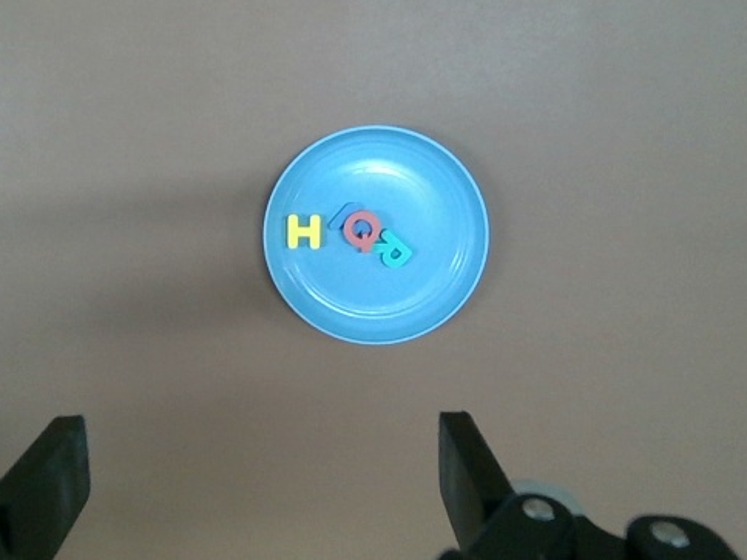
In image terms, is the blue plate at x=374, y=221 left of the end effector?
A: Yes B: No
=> B
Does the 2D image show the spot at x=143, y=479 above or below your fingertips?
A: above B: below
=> B
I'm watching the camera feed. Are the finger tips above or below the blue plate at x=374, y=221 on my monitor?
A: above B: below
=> B
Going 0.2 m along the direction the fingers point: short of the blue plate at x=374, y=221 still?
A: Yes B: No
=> A
